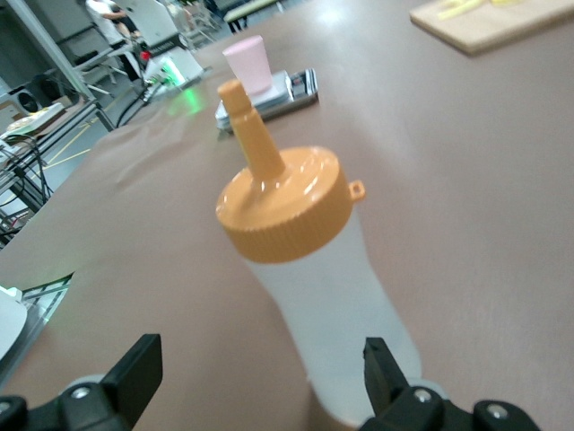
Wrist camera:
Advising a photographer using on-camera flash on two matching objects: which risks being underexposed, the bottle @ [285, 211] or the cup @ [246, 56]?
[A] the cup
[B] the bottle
A
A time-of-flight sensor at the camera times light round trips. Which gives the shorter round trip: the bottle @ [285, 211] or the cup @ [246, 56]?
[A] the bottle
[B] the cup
A
